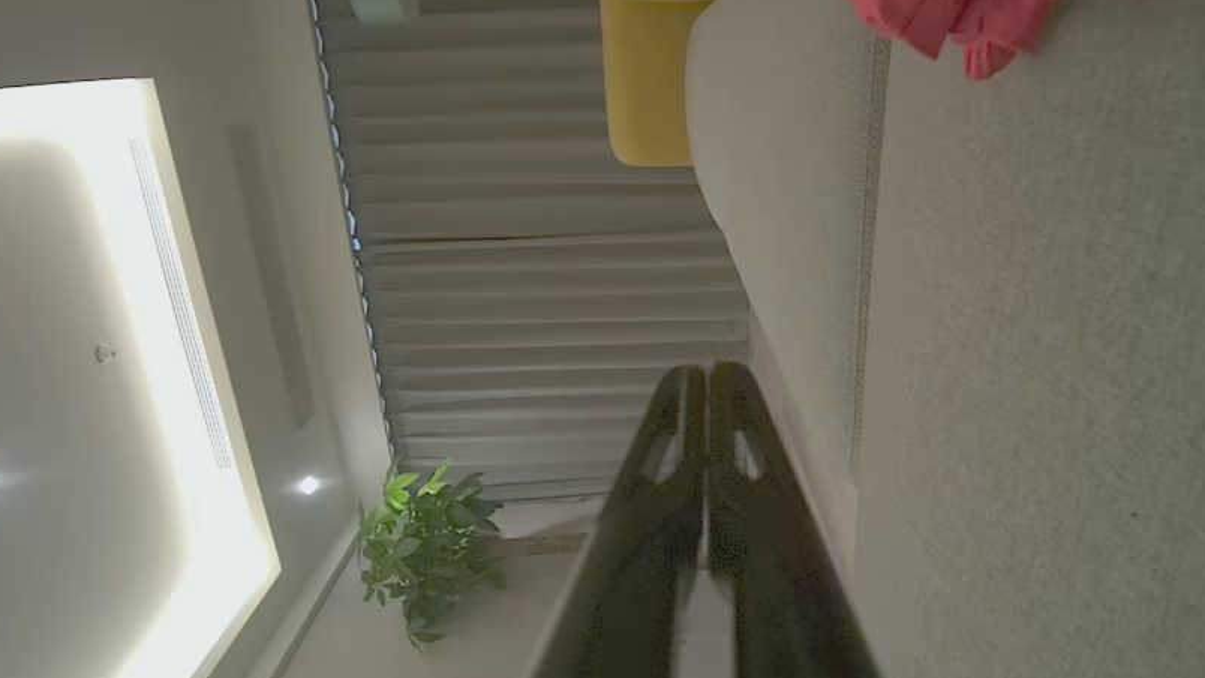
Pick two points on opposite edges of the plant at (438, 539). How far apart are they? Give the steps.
Actual span ≈ 71.0 cm
Edge pixels: (366, 599), (488, 500)
Apparent span = √((488 − 366)² + (599 − 500)²) = 157 px
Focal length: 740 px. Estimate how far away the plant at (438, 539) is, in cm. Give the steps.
Depth = focal length × actual span / apparent span = 740 × 71.0 / 157 = 334.6 cm
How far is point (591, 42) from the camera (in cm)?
349.6
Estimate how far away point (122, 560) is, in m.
2.32
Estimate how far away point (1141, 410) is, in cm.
17.3
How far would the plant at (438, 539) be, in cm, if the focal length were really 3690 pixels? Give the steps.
Depth = focal length × actual span / apparent span = 3690 × 71.0 / 157 = 1668.7 cm
